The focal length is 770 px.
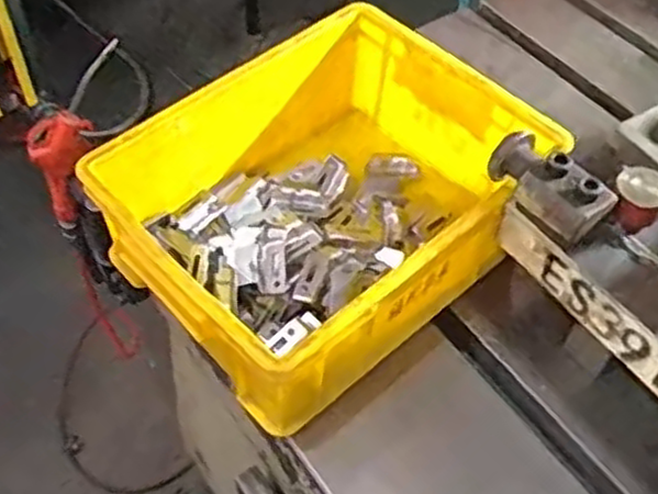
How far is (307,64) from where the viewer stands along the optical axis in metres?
0.754

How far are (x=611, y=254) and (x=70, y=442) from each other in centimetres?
138.8

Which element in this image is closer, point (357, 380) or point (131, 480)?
point (357, 380)

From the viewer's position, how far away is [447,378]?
661mm

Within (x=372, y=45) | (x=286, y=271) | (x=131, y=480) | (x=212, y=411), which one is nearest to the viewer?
(x=286, y=271)

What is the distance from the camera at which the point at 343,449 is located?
24.48 inches

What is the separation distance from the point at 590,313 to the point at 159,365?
122.4cm

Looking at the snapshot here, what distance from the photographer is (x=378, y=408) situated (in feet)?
2.111

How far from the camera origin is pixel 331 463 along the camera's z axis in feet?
2.014

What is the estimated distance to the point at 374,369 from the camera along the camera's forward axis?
653 mm

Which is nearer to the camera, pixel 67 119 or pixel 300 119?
pixel 67 119

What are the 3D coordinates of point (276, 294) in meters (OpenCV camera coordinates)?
(-0.043, 0.039, 0.627)

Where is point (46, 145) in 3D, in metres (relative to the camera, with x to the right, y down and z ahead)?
(-0.277, -0.100, 0.743)

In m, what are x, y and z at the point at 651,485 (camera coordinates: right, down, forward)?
(0.253, 0.188, 0.624)

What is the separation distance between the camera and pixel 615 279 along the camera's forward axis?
564 mm

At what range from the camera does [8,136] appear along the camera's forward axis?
7.050 ft

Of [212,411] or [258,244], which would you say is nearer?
[258,244]

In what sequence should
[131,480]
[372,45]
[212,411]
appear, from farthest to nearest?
[131,480] → [212,411] → [372,45]

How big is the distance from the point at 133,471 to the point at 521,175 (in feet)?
4.241

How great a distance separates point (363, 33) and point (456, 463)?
419 millimetres

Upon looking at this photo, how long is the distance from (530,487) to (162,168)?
1.349 feet

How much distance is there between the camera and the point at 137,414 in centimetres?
167.6

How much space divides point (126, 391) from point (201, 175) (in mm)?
1084
